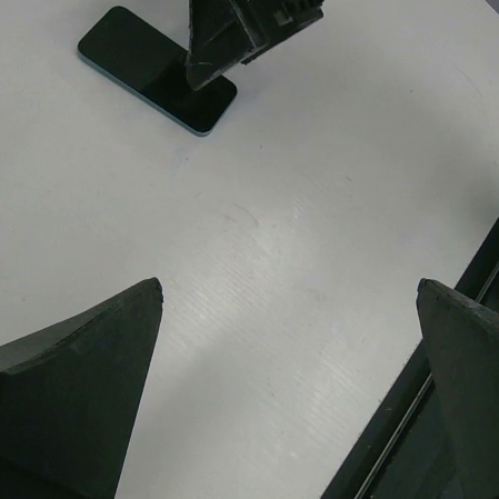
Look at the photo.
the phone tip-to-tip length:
145 mm.
